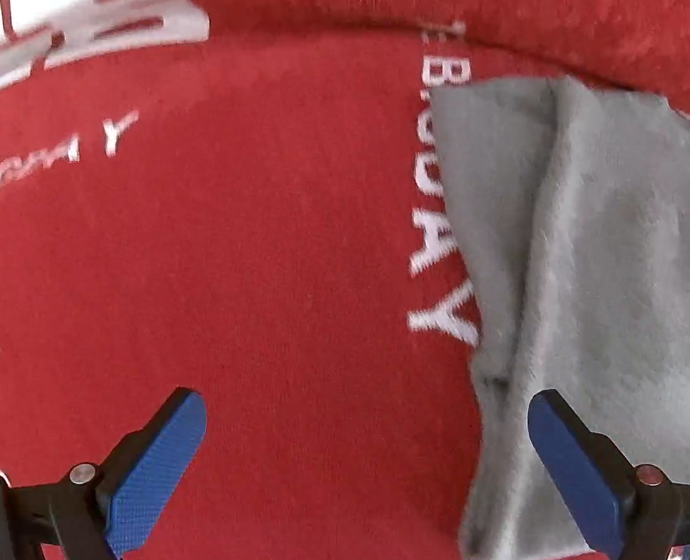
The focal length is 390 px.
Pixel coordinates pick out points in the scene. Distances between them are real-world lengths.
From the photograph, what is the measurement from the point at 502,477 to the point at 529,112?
0.21 metres

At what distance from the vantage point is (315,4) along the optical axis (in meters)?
0.22

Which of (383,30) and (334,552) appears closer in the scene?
(334,552)

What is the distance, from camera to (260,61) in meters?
0.24

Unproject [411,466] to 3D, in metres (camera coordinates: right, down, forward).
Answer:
(0.031, 0.088, 0.167)

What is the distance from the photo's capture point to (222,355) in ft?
0.63

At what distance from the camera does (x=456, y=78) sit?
9.18 inches

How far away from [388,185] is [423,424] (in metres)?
0.13

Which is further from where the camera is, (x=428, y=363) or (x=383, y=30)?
(x=383, y=30)

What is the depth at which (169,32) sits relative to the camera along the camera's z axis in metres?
0.26

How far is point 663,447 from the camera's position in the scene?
13.1 centimetres

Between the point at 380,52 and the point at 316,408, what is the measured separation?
0.23 meters

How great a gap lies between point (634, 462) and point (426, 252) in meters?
0.15

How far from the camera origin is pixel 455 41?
0.24m

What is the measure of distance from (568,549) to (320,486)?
12.8 cm

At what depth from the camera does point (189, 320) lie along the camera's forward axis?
19.8 cm

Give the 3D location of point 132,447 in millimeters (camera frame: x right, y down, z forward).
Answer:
(-51, 40, 76)

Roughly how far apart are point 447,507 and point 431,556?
29 millimetres

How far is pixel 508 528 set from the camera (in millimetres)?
133

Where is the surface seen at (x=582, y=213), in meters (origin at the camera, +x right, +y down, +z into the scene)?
(0.122, -0.034, 0.172)
